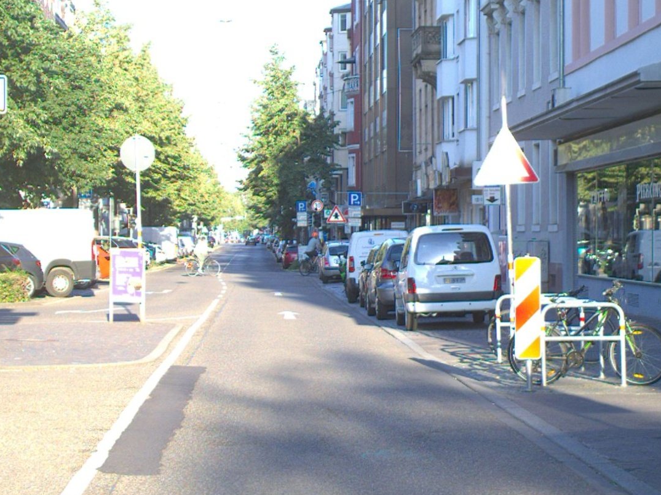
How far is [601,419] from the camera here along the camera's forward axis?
18299 mm

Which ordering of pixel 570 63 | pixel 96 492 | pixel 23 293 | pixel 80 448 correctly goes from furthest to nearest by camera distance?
pixel 570 63
pixel 23 293
pixel 80 448
pixel 96 492

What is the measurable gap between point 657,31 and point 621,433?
22.0 m

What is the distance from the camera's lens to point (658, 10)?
38935 mm

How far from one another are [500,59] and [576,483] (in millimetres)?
50081

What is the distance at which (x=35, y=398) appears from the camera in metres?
19.7

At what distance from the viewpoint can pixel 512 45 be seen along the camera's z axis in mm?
62136

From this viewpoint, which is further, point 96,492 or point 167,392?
point 167,392

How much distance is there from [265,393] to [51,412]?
3462mm

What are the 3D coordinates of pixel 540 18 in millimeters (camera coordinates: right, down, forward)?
(5507, -5983, 55406)

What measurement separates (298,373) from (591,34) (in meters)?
23.1

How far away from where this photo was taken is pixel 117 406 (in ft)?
62.3

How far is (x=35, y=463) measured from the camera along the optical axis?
14.3 metres

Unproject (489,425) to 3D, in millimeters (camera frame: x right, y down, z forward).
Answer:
(1347, 1499, 17838)

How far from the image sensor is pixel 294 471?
551 inches

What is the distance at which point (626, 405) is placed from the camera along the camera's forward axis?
19.8 meters

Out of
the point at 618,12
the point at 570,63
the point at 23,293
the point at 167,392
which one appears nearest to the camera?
the point at 167,392

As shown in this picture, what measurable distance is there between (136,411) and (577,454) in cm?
457

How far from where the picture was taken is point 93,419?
1761 cm

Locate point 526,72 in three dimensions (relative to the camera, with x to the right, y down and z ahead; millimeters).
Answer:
(5412, -4817, 58430)

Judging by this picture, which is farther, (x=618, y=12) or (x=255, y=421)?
(x=618, y=12)

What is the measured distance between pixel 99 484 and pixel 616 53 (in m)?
30.6
